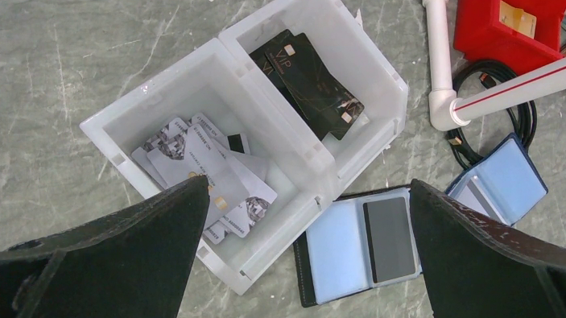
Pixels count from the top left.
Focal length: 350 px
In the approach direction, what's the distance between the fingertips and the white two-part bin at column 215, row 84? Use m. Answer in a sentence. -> The approach depth from the fingertips to the white two-part bin at column 215, row 84 is about 0.170 metres.
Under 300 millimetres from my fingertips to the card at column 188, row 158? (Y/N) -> Y.
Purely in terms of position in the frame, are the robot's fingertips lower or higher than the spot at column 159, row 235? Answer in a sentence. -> The robot's fingertips are higher in the frame.
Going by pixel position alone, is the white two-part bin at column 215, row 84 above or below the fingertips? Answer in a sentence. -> The white two-part bin at column 215, row 84 appears above the fingertips in the picture.
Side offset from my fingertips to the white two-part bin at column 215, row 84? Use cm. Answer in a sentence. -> The left/right gap between the gripper fingers and the white two-part bin at column 215, row 84 measures 9.7 centimetres to the left.
